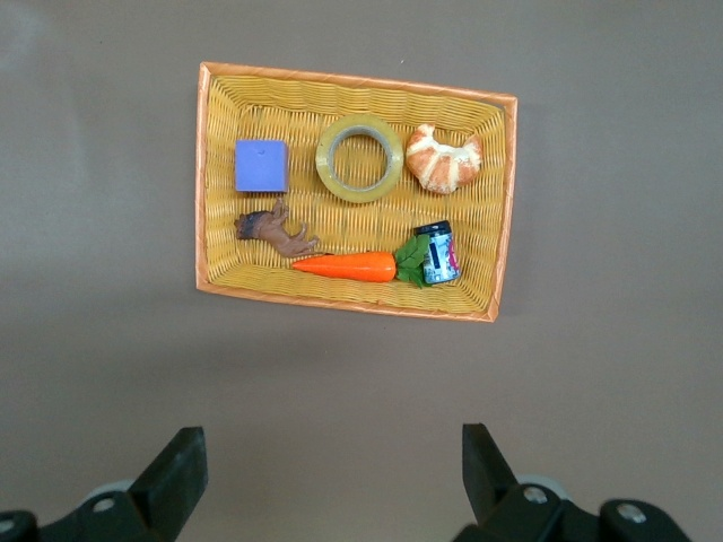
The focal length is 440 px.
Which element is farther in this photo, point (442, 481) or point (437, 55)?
point (442, 481)

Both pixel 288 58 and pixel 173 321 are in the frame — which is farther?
pixel 173 321

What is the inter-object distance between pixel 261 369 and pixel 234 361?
4.1 cm

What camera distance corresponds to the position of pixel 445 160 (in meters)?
0.555

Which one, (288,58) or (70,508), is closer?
(288,58)

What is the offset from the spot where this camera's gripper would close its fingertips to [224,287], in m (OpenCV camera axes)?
(-0.169, -0.041, 0.396)

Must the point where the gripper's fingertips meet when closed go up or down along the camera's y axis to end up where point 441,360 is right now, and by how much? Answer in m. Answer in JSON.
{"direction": "down", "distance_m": 0.067}

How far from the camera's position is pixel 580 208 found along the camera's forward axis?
60.7cm

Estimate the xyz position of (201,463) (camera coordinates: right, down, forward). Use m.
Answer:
(-0.055, 0.065, 0.148)

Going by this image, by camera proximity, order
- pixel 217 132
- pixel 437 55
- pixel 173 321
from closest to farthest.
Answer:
pixel 217 132 → pixel 437 55 → pixel 173 321

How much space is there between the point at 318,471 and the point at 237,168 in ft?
1.468

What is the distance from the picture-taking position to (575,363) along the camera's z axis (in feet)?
2.071

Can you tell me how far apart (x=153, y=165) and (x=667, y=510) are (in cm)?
91.0

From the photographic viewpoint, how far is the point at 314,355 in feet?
2.069

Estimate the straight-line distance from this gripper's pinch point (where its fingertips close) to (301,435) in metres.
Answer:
0.519

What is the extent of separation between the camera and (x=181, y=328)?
0.629m

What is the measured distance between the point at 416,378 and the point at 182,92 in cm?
51.8

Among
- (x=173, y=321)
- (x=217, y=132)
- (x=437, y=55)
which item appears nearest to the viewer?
(x=217, y=132)

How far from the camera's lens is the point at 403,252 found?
58.8 cm

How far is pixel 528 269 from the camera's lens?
2.023ft

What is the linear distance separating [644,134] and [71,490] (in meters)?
0.978

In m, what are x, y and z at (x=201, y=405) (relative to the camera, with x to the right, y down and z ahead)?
(-0.239, 0.196, 0.640)

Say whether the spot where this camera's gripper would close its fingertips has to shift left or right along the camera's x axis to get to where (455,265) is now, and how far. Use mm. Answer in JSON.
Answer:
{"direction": "right", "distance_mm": 132}

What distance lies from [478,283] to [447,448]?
0.833 ft

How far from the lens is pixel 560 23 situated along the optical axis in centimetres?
58.0

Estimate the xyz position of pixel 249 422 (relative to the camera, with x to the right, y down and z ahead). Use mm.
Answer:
(-169, 221, 642)

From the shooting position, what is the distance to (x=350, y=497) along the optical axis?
0.654 metres
